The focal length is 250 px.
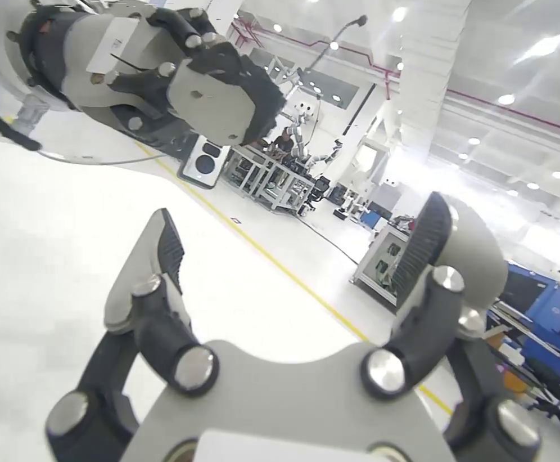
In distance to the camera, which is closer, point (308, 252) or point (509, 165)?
point (308, 252)

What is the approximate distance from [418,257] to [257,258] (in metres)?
0.707

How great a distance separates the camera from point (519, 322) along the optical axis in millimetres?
2672

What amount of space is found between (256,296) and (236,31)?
8.163 metres

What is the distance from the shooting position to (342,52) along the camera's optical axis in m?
6.011

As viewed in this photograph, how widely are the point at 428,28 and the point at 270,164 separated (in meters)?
3.603

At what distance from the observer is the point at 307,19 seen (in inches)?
209.62

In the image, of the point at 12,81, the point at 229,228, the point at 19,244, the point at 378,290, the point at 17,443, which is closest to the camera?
the point at 12,81

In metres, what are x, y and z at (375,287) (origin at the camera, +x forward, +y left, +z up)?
(3.254, -1.223, -0.681)

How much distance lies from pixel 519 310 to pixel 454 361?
363.4 cm

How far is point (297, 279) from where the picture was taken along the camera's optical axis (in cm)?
258.0

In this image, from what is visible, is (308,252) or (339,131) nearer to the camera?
(308,252)

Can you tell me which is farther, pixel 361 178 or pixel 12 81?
pixel 361 178

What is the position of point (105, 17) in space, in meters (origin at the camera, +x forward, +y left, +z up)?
(0.129, 0.099, 0.121)

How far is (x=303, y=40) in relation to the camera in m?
6.069

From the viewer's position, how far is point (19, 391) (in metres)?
0.255

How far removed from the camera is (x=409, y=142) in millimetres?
6231

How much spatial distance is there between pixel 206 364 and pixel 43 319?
1.172 ft

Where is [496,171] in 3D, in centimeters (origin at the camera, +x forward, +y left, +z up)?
(578.9, -538.6, 147.8)

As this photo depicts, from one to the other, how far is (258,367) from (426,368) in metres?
0.039

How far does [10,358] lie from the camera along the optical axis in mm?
270

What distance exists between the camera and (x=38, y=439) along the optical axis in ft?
0.784

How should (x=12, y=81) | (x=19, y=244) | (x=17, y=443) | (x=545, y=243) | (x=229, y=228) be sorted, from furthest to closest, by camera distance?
(x=545, y=243) > (x=229, y=228) > (x=19, y=244) > (x=17, y=443) > (x=12, y=81)
